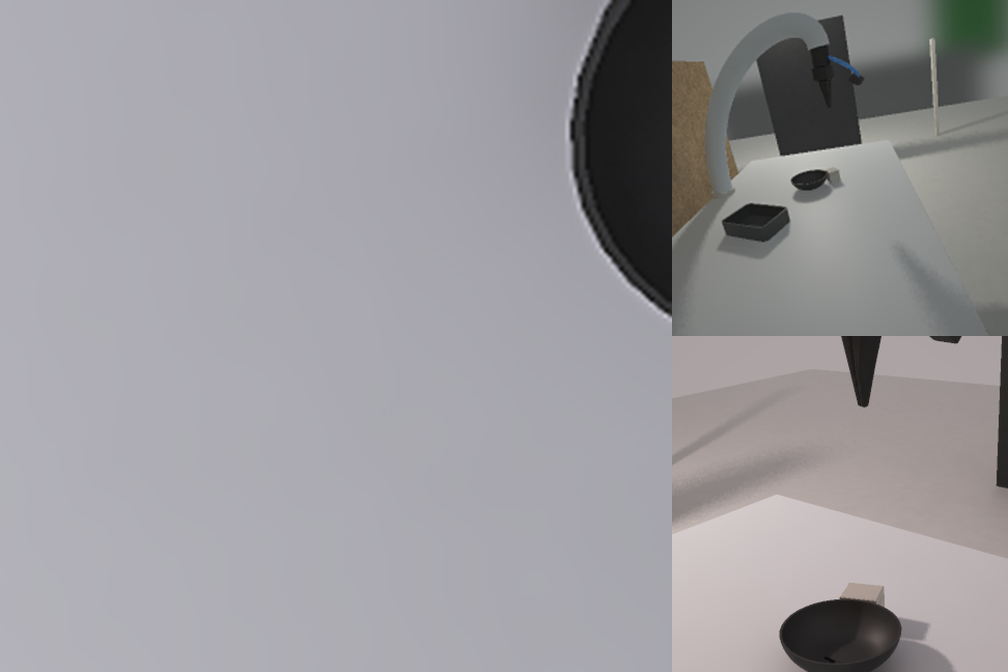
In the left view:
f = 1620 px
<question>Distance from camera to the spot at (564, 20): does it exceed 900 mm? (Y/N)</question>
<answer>N</answer>
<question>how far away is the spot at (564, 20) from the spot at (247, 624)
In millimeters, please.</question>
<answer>247 mm</answer>
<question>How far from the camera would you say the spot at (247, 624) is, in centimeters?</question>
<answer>54.3 cm</answer>
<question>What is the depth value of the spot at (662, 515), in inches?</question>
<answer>19.5 in</answer>
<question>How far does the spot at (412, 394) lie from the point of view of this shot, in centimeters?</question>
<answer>47.0 cm</answer>
